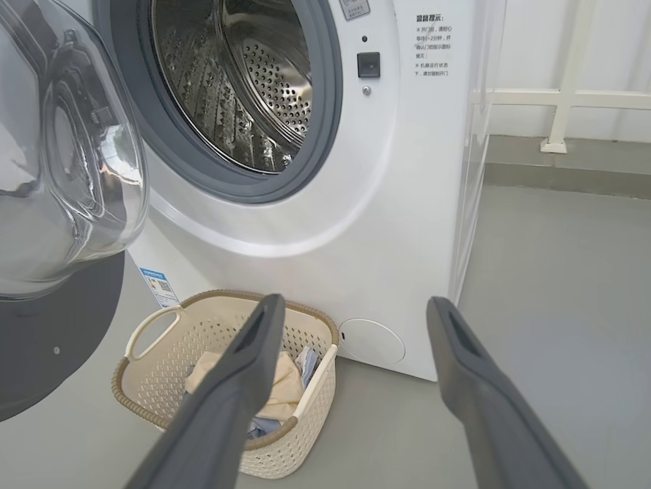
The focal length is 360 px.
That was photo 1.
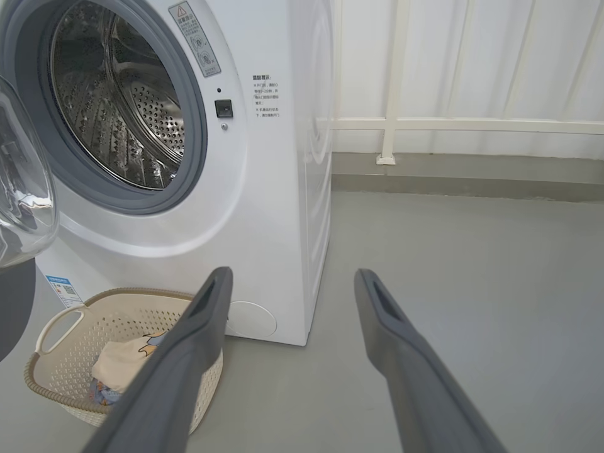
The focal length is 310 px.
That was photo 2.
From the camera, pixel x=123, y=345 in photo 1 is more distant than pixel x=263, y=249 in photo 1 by 18.9 cm.
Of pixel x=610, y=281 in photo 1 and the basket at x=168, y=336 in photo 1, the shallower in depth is the basket at x=168, y=336 in photo 1.
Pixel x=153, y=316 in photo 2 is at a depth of 58.5 cm.
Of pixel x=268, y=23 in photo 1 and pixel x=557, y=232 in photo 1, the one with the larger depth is pixel x=557, y=232 in photo 1.
